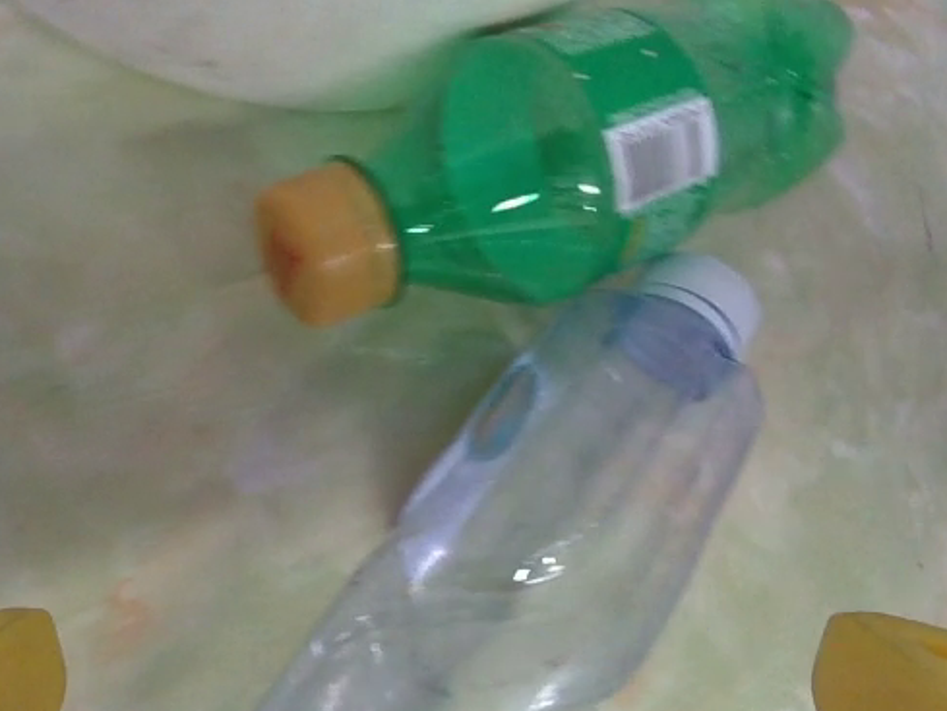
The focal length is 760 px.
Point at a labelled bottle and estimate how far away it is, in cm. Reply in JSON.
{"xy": [434, 708], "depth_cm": 12.7}
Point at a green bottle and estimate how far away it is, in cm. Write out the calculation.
Position in the image: (580, 140)
Endpoints: (527, 27), (593, 282)
Size in the image = sqrt((593 - 527)**2 + (282 - 27)**2) = 263 px
Actual size ~ 5.6 cm
Depth = focal length * actual size / size in the image = 760 * 5.6 / 263 = 16.2 cm
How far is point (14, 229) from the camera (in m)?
0.161
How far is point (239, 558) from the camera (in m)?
0.164
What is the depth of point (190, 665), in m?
0.156
